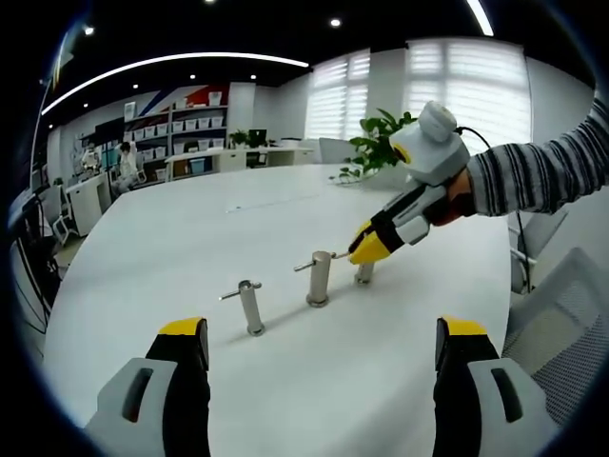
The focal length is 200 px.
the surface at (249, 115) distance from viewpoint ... 454.7 centimeters.
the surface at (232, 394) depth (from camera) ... 11.6 centimeters.
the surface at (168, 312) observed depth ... 17.7 centimeters.
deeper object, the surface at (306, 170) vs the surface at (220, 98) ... The surface at (220, 98).
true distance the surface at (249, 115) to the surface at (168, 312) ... 568.7 centimeters.
